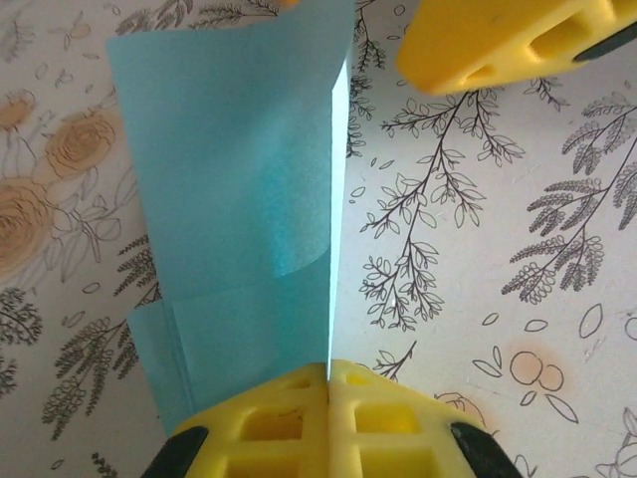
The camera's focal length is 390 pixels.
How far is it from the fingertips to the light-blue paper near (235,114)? approx. 9.9 centimeters
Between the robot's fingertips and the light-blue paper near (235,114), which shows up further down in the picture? the robot's fingertips
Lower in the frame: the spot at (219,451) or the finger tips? the spot at (219,451)
